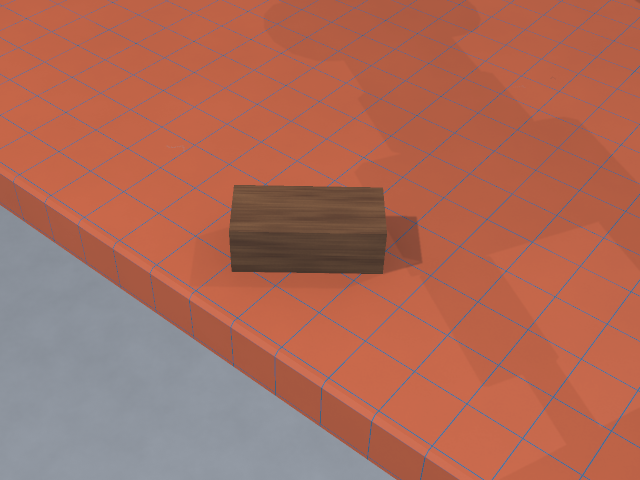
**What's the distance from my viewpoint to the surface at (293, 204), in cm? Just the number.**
36.6

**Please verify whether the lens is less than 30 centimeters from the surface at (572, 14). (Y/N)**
N

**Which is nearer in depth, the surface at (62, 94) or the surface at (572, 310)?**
surface at (572, 310)

